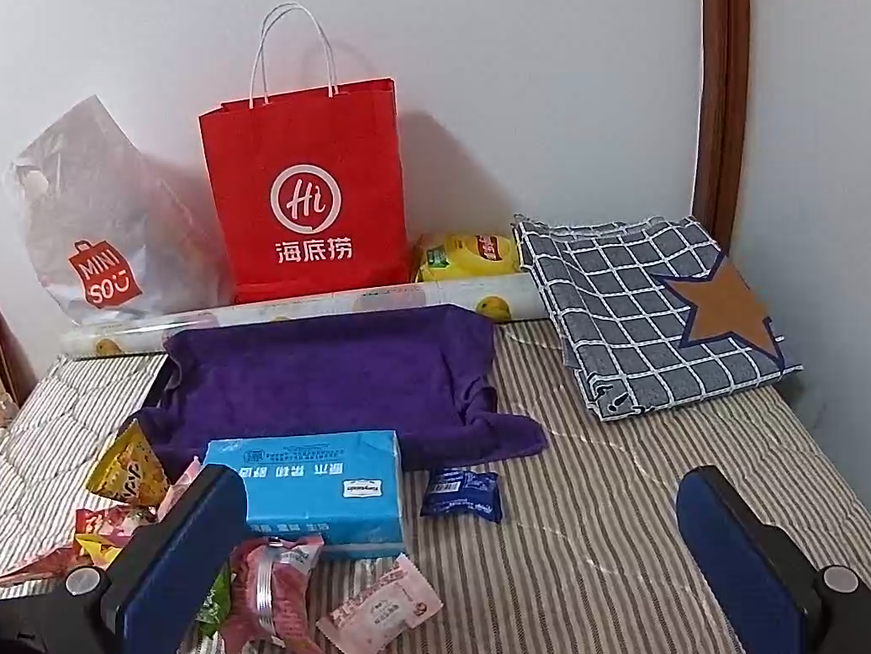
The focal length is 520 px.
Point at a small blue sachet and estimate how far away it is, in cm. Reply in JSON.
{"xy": [455, 491], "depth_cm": 38.4}
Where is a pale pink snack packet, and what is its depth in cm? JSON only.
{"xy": [398, 600], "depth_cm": 29.6}
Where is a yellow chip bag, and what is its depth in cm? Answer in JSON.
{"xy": [128, 475], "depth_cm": 33.5}
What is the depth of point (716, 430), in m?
0.447
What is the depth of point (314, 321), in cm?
57.2
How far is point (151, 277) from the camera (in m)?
0.553
